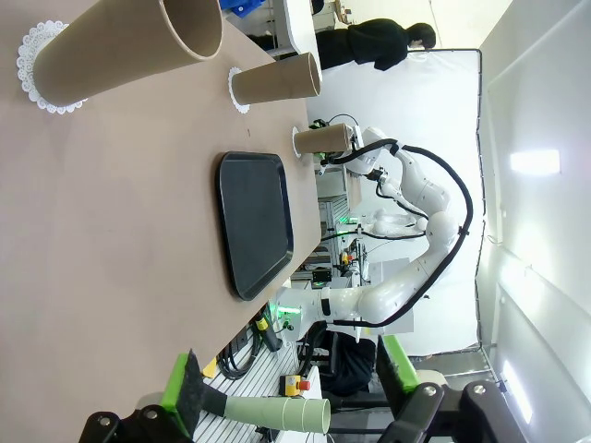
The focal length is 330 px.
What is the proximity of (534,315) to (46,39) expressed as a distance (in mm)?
3627

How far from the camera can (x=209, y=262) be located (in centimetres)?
48.5

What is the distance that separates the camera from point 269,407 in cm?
69.4

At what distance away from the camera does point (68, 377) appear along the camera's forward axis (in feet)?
0.742

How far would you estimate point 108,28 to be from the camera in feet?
0.538

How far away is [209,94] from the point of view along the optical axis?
511mm

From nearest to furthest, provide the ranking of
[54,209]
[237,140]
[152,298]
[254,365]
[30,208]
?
[30,208]
[54,209]
[152,298]
[237,140]
[254,365]

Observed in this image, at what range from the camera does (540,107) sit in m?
2.197

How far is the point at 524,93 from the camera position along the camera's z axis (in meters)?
2.430

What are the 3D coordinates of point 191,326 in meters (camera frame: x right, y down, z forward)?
(-0.139, 0.135, 0.423)

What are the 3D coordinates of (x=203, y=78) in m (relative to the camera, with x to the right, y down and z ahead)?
(-0.147, -0.238, 0.492)

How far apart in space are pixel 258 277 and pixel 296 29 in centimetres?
108.1

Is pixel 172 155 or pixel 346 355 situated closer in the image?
pixel 172 155

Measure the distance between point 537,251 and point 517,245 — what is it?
18.76 inches

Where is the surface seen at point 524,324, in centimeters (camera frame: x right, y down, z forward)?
(239.2, 102.6, 281.1)

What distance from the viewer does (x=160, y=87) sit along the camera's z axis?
15.24 inches

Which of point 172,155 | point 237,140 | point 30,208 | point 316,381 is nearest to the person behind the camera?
point 30,208

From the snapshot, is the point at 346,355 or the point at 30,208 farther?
the point at 346,355

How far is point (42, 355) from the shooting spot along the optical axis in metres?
0.205

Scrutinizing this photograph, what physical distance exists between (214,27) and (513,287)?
387.3cm

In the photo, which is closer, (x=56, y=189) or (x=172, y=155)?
(x=56, y=189)

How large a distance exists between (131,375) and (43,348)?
117mm

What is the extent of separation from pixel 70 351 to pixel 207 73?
45.7 cm
